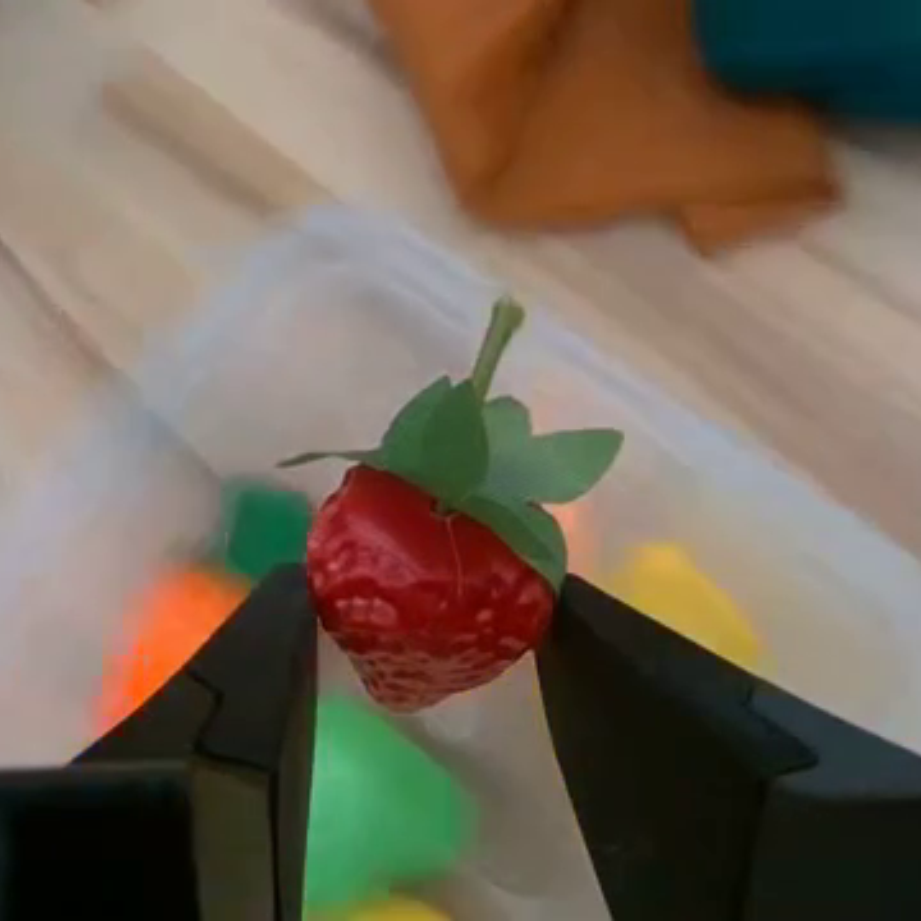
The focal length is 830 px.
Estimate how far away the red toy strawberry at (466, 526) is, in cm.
9.8
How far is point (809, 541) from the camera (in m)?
0.21
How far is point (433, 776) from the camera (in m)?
0.18
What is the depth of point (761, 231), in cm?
23.2
